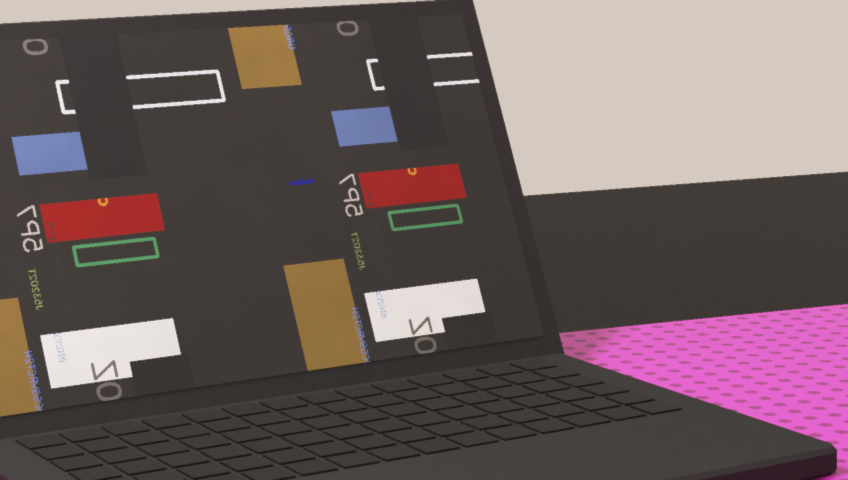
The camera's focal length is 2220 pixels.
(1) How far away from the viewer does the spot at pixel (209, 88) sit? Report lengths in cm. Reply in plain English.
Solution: It's about 102.5 centimetres away.
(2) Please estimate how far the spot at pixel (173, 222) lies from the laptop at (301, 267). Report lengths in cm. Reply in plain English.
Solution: About 6.4 centimetres apart.
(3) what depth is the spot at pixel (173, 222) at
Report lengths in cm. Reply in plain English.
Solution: The spot at pixel (173, 222) sits about 99.6 centimetres away.
